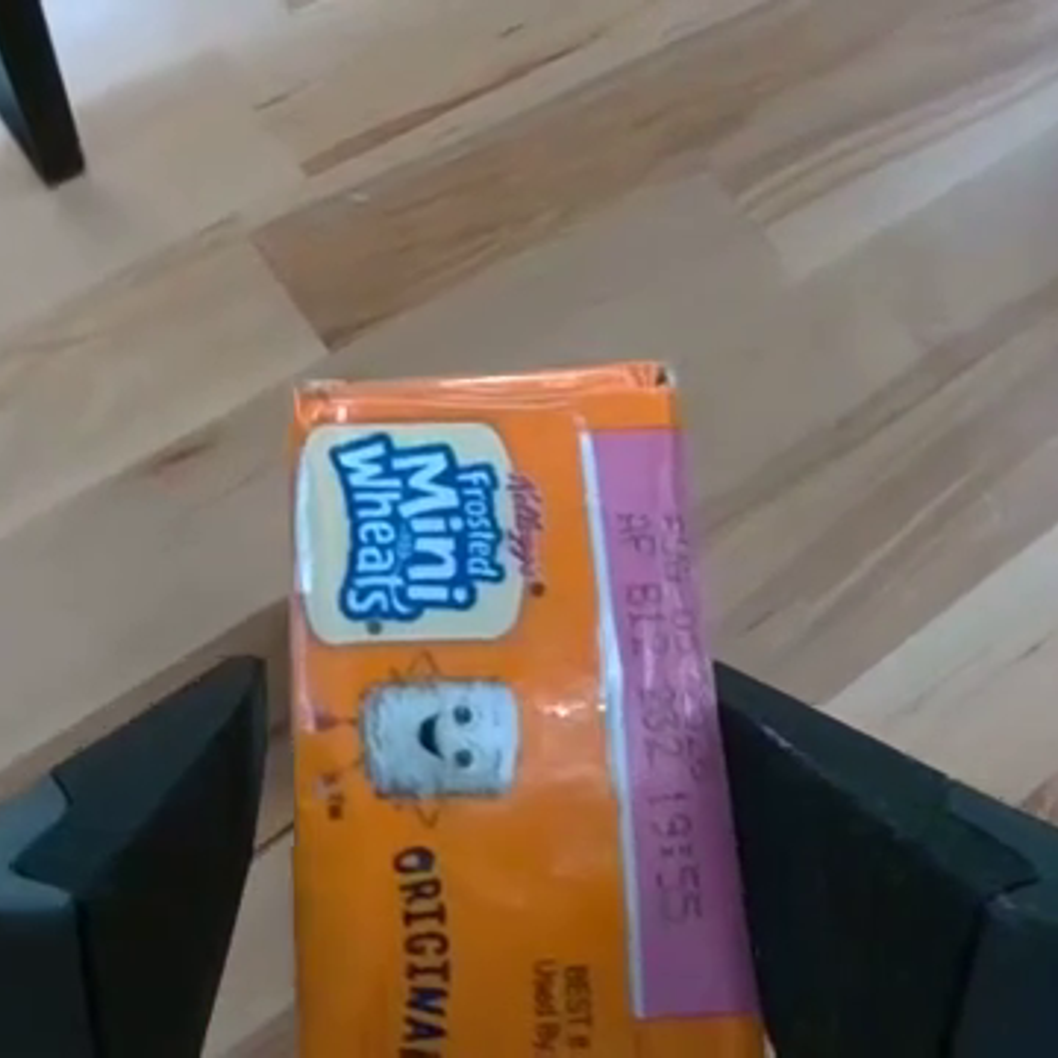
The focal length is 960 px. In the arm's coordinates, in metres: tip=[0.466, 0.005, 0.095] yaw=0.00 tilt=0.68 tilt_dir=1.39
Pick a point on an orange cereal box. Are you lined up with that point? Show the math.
Orange cereal box: pixel (521, 927)
Going straight down, the gripper lands at: (482, 703)
Gap right in the image ≈ -0.002 m
Gap up in the image ≈ -0.023 m
Image right, in the arm's axes = (cos(yaw), sin(yaw)) = (cos(0.00), sin(0.00)) = (1.000, 0.000)
Image up, in the arm's axes = (-sin(yaw), cos(yaw)) = (0.000, 1.000)
Move = gap right × image right + gap up × image up = -0.002 × (1.000, 0.000) + (-0.023) × (0.000, 1.000) = (-0.002, -0.023) m
Goal = tip + move = (0.466, 0.005) + (-0.002, -0.023) = (0.464, -0.018) m
Length of the move = √((-0.002)² + (-0.023)²) = 0.023 m
Lined up (within 0.02 m)? 0.023 ≥ 0.02, so no
